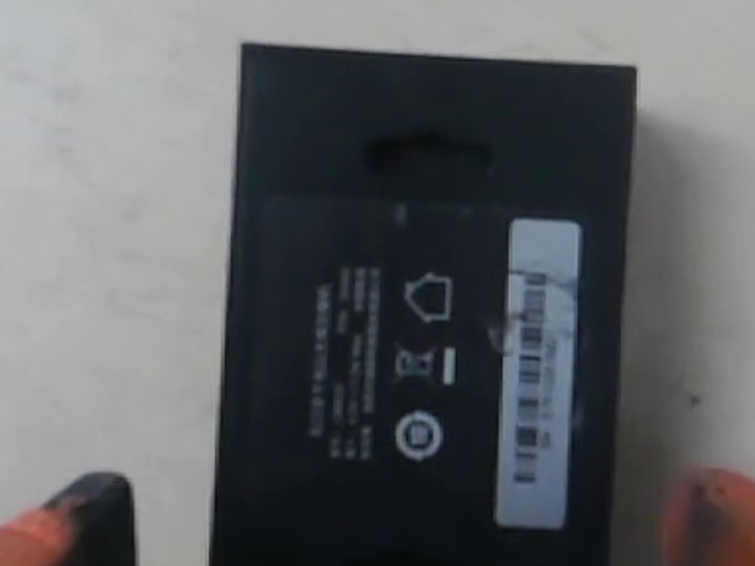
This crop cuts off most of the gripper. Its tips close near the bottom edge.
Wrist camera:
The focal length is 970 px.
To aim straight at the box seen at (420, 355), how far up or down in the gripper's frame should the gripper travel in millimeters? up by 20 mm
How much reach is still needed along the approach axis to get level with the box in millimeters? 12 mm
